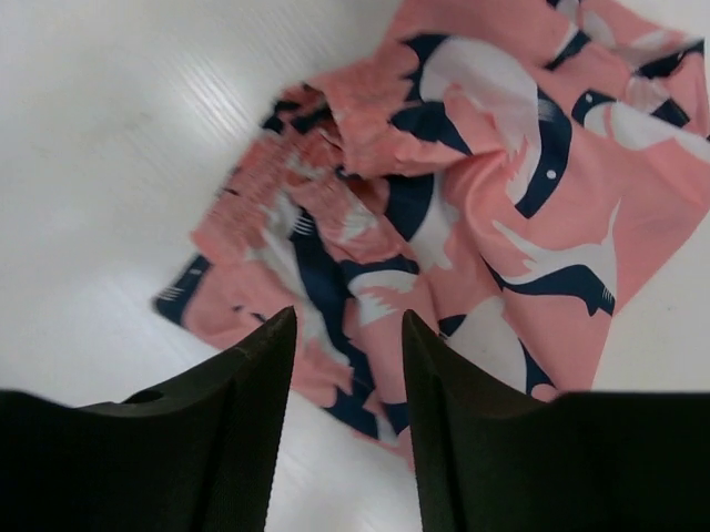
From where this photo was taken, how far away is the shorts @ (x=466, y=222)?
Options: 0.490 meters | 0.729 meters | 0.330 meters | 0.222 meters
0.222 meters
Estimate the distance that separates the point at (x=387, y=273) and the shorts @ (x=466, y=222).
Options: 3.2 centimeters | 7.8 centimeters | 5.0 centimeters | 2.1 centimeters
5.0 centimeters
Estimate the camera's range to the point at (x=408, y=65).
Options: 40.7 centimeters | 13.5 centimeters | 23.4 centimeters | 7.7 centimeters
23.4 centimeters
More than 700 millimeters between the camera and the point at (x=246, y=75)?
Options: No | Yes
No
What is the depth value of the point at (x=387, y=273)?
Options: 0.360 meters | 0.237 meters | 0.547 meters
0.237 meters
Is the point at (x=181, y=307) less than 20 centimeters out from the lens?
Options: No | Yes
No
